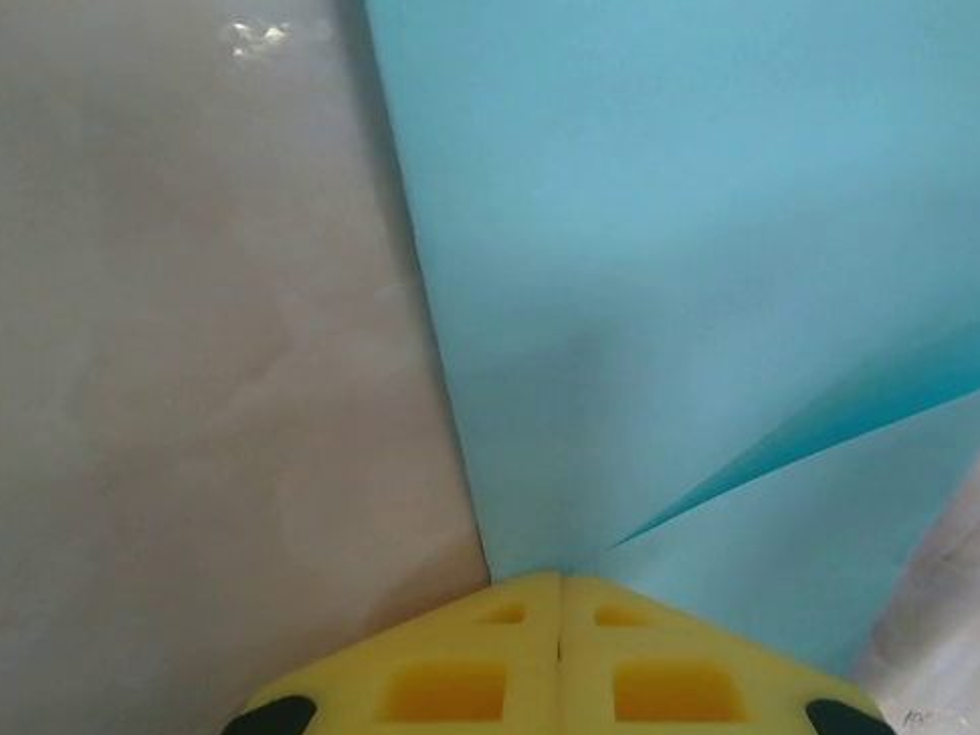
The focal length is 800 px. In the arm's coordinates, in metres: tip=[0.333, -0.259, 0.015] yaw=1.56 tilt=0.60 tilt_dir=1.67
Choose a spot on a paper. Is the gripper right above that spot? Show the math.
Paper: pixel (714, 85)
Spot straight below the gripper: (552, 606)
Error right in the image ≈ 0.018 m
Error up in the image ≈ 0.059 m
Image right, in the arm's axes = (cos(yaw), sin(yaw)) = (cos(1.56), sin(1.56)) = (0.011, 1.000)
Image up, in the arm's axes = (-sin(yaw), cos(yaw)) = (-1.000, 0.011)
Move = error right * image right + error up * image up = 0.018 * (0.011, 1.000) + 0.059 * (-1.000, 0.011) = (-0.059, 0.019) m
New position = tip + move = (0.333, -0.259) + (-0.059, 0.019) = (0.274, -0.240) m
Length of the move = sqrt((-0.059)^2 + 0.019^2) = 0.062 m
Lined up (within 0.02 m)? 0.062 >= 0.02, so no
